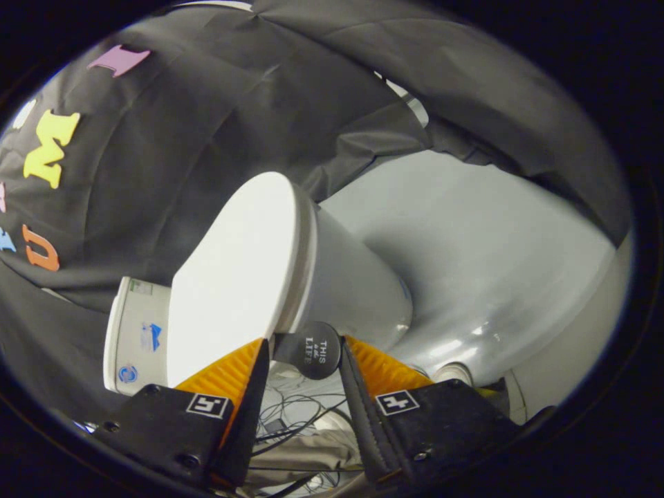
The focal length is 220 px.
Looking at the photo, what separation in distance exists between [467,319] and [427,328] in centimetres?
10.7

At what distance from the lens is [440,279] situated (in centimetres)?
52.2

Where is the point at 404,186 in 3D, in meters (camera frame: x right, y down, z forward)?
(0.260, -0.249, 0.724)

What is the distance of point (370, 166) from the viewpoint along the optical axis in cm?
87.9

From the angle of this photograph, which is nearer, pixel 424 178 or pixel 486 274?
pixel 486 274

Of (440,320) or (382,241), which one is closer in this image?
(440,320)

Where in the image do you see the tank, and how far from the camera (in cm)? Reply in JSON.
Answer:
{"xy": [135, 339], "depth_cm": 31.6}

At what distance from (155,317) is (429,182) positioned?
92.9cm

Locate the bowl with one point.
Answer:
[360, 290]

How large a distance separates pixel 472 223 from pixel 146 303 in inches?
35.75

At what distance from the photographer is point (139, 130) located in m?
0.456

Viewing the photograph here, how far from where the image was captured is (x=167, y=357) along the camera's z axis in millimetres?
347

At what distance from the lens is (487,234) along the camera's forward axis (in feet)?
1.576

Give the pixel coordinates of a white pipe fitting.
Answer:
(454,373)

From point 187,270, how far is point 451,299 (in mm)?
627

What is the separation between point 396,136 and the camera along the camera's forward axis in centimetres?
72.4

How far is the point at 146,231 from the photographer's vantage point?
30.46 inches

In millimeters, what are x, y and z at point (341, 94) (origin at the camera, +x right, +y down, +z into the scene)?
(58, -638, 613)

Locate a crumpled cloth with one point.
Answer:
[306,453]

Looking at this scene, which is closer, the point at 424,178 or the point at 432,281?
the point at 432,281

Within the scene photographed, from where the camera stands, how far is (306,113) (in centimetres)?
69.9
